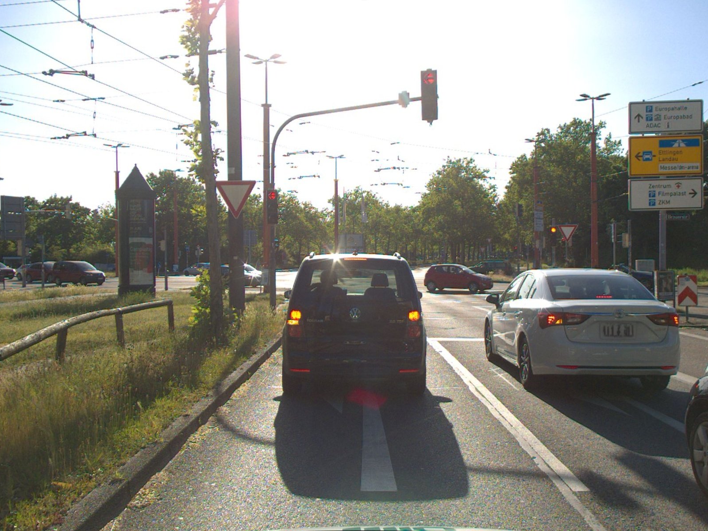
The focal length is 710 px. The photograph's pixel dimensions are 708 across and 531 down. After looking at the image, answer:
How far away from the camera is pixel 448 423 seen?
6960 mm

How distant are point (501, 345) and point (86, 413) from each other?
22.7 ft

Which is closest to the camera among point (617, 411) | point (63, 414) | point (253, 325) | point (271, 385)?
point (63, 414)

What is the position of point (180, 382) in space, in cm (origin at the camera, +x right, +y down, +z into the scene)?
(-192, 124, 794)

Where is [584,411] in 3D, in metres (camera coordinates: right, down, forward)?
(2.45, 1.48, 7.57)

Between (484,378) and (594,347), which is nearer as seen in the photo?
(594,347)

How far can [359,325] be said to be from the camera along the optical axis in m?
8.06

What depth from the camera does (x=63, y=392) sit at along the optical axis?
6344 millimetres

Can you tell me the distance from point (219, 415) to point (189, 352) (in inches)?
119

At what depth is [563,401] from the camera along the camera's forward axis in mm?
8168

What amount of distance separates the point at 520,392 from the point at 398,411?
1741mm

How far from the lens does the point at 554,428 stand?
678cm

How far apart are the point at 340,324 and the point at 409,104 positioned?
397 inches

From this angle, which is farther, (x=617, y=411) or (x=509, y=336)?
(x=509, y=336)

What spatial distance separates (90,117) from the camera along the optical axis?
81.0 ft

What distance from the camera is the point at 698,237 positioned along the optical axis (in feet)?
216

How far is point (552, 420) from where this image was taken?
7082 millimetres

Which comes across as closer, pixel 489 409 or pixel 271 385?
pixel 489 409

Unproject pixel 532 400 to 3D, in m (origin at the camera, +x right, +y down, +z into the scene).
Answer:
(2.05, 1.47, 8.18)

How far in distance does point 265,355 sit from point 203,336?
3.46 feet

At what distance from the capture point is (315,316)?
8001mm

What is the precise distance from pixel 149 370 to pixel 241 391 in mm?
1256

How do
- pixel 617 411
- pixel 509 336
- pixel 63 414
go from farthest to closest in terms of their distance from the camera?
pixel 509 336, pixel 617 411, pixel 63 414
